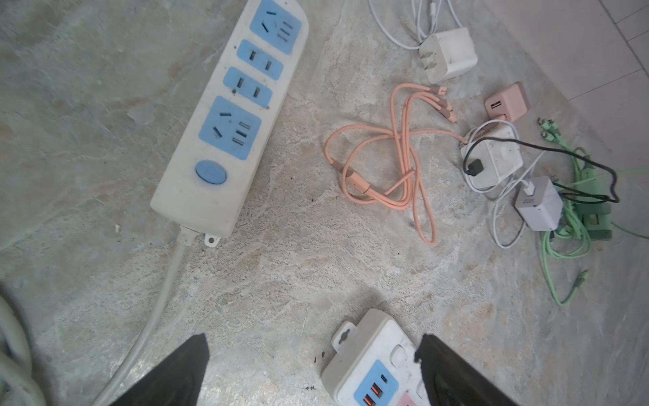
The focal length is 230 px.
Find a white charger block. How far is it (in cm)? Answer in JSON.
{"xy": [447, 51], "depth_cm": 25.8}
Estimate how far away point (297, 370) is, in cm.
19.7
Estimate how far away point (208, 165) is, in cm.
15.5
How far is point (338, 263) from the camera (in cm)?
21.8
